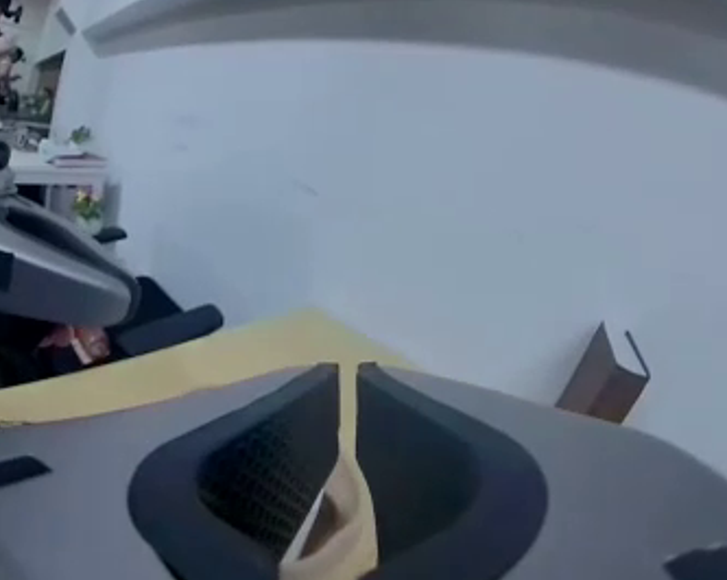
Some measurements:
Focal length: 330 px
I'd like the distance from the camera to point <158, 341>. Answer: 63.4 centimetres
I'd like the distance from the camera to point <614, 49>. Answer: 33.4 centimetres
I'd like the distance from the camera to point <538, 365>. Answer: 52.4 centimetres
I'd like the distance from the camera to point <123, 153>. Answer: 122.0 centimetres
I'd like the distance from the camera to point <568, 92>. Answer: 39.1 centimetres
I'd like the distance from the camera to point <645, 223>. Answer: 38.8 centimetres
